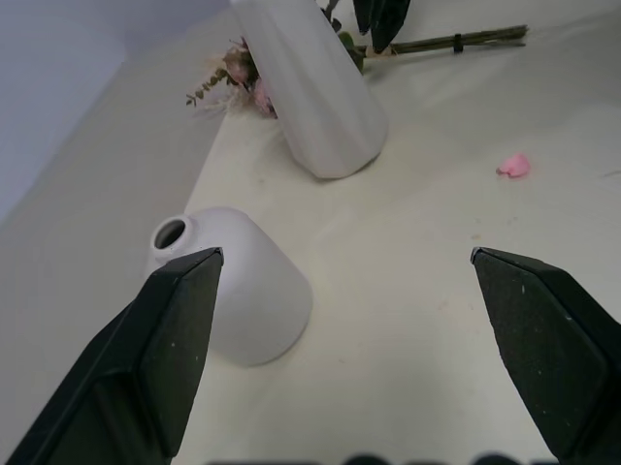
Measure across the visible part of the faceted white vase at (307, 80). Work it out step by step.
True span ~ 6.3 cm
Edge pixels: (269, 96), (352, 62)
Apparent span = sqrt((352 - 269)**2 + (96 - 62)**2) = 90 px
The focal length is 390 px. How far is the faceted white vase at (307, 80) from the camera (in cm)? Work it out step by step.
Depth = focal length * true span / apparent span = 390 * 6.3 / 90 = 27.3 cm
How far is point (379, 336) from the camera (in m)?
0.220
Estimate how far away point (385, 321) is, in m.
0.224
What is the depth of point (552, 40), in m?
0.296
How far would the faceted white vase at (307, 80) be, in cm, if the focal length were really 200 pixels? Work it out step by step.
Depth = focal length * true span / apparent span = 200 * 6.3 / 90 = 14.0 cm
